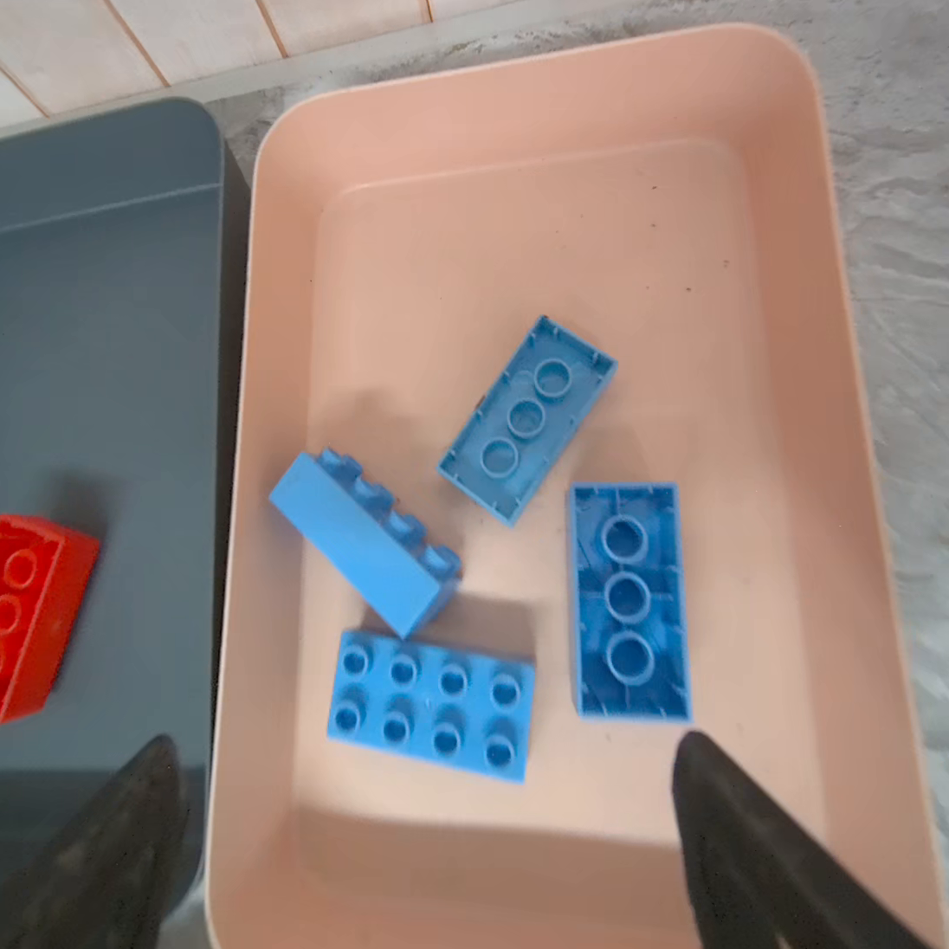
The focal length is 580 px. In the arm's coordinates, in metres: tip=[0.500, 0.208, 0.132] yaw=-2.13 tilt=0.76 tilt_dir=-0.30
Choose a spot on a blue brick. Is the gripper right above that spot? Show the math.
Blue brick: pixel (520, 429)
Where the gripper would land: (487, 687)
Gap right in the picture ≈ 0.013 m
Gap up in the picture ≈ 0.078 m
Picture right, in the arm's axes = (cos(yaw), sin(yaw)) = (cos(-2.13), sin(-2.13)) = (-0.531, -0.848)
Picture up, in the arm's axes = (-sin(yaw), cos(yaw)) = (0.848, -0.531)
Move = gap right * picture right + gap up * picture up = 0.013 * (-0.531, -0.848) + 0.078 * (0.848, -0.531) = (0.059, -0.052) m
Goal = tip + move = (0.500, 0.208) + (0.059, -0.052) = (0.559, 0.156) m
Distance to move = sqrt(0.059^2 + (-0.052)^2) = 0.079 m
Lined up (within 0.02 m)? 0.079 >= 0.02, so no
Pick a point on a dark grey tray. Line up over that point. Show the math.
Dark grey tray: pixel (29, 353)
Where the gripper would land: (487, 687)
Gap right in the picture ≈ -0.209 m
Gap up in the picture ≈ 0.128 m
Picture right, in the arm's axes = (cos(yaw), sin(yaw)) = (cos(-2.13), sin(-2.13)) = (-0.531, -0.848)
Picture up, in the arm's axes = (-sin(yaw), cos(yaw)) = (0.848, -0.531)
Move = gap right * picture right + gap up * picture up = -0.209 * (-0.531, -0.848) + 0.128 * (0.848, -0.531) = (0.220, 0.109) m
Goal = tip + move = (0.500, 0.208) + (0.220, 0.109) = (0.720, 0.317) m
Distance to move = sqrt(0.220^2 + 0.109^2) = 0.246 m
Lined up before the move (within 0.02 m)? 0.246 >= 0.02, so no
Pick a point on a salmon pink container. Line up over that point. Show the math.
Salmon pink container: pixel (601, 188)
Where the gripper would land: (487, 687)
Gap right in the picture ≈ 0.048 m
Gap up in the picture ≈ 0.169 m
Picture right, in the arm's axes = (cos(yaw), sin(yaw)) = (cos(-2.13), sin(-2.13)) = (-0.531, -0.848)
Picture up, in the arm's axes = (-sin(yaw), cos(yaw)) = (0.848, -0.531)
Move = gap right * picture right + gap up * picture up = 0.048 * (-0.531, -0.848) + 0.169 * (0.848, -0.531) = (0.118, -0.130) m
Goal = tip + move = (0.500, 0.208) + (0.118, -0.130) = (0.618, 0.078) m
Distance to move = sqrt(0.118^2 + (-0.130)^2) = 0.176 m
Lined up before the move (within 0.02 m)? 0.176 >= 0.02, so no
